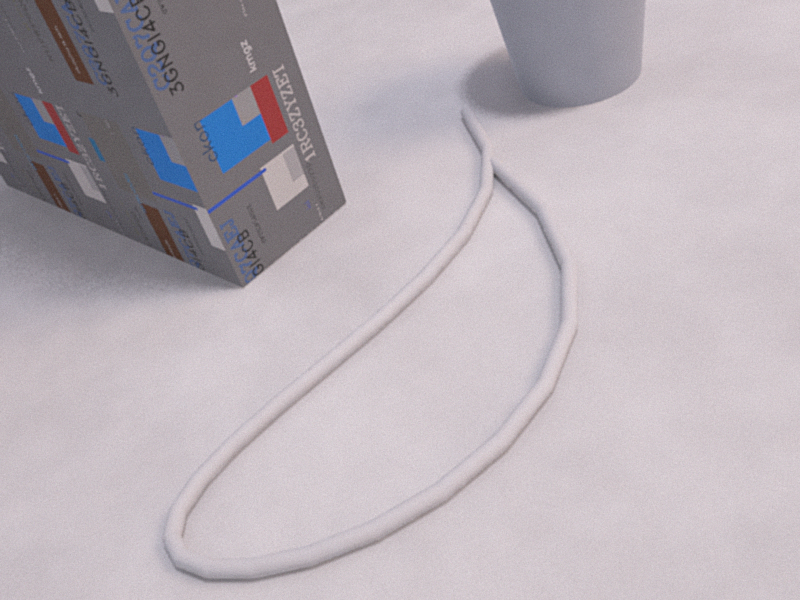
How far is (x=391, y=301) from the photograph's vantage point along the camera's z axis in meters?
0.29

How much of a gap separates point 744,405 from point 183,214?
195 millimetres

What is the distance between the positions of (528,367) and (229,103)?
13.1 cm

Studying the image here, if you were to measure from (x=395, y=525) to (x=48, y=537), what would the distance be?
0.340 feet

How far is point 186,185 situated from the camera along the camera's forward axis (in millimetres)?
301

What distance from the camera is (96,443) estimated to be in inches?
11.07

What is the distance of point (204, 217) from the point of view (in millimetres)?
308

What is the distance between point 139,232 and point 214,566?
172mm

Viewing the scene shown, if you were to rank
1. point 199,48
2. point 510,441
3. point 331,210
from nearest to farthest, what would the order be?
point 510,441 < point 199,48 < point 331,210

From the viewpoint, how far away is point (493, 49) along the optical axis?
0.42 m

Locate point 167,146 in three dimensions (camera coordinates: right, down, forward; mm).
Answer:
(-75, -50, 292)

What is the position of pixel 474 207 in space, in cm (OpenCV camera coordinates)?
(2.6, -3.3, 31.9)

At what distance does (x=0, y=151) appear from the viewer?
1.359ft

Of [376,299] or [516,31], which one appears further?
[516,31]

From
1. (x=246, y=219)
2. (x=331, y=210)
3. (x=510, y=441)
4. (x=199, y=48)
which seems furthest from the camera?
(x=331, y=210)

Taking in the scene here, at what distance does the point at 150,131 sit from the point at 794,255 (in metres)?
0.20

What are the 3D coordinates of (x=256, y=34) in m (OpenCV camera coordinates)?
(-0.047, -0.088, 0.298)

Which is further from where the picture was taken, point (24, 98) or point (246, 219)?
point (24, 98)

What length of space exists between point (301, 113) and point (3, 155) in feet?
0.57

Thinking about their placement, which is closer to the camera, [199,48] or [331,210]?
[199,48]

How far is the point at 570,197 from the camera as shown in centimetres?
31.7

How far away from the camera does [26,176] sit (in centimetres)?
41.2

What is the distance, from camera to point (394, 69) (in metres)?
0.43
